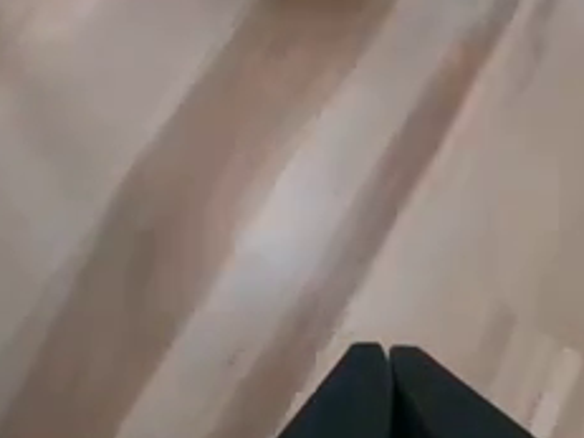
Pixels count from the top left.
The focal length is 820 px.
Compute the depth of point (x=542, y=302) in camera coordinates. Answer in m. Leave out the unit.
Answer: 0.308
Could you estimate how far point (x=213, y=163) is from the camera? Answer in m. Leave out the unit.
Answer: 0.291
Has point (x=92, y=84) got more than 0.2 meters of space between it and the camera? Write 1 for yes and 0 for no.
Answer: 1
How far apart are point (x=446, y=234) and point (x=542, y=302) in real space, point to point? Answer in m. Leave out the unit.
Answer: 0.046
